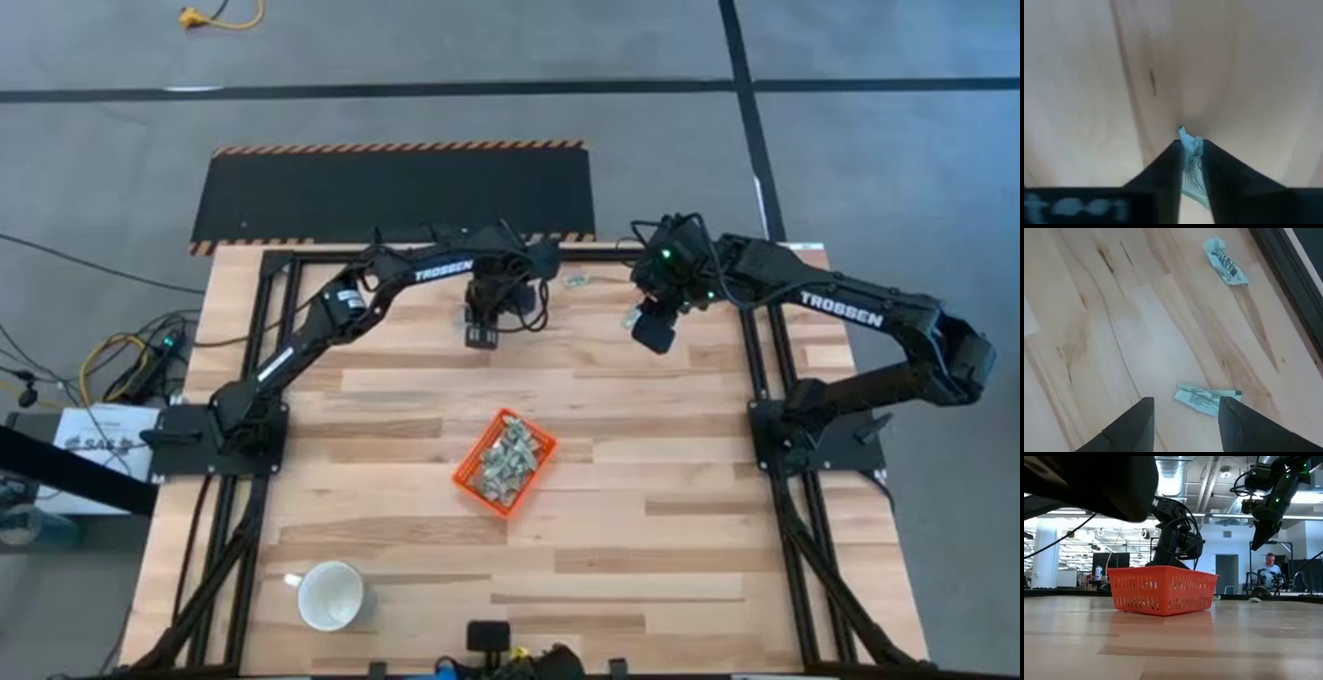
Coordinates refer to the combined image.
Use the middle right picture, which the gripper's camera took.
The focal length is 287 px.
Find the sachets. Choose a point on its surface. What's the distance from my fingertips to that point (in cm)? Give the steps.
Where the fingertips would meet: pixel (1187, 407), depth ~ 10.9 cm
Sachets: pixel (1207, 400), depth ~ 24.8 cm
Ahead = object depth - fingertip depth = 24.8 - 10.9 = 13.9 cm
Right of the fingertips ~ 3.1 cm
Down from the fingertips ~ 1.8 cm
Distance = sqrt(ahead**2 + right**2 + down**2) = sqrt(13.9**2 + 3.1**2 + 1.8**2) = 14.4 cm
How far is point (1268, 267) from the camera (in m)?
0.285
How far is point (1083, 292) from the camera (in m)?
0.260
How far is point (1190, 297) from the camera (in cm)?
27.2
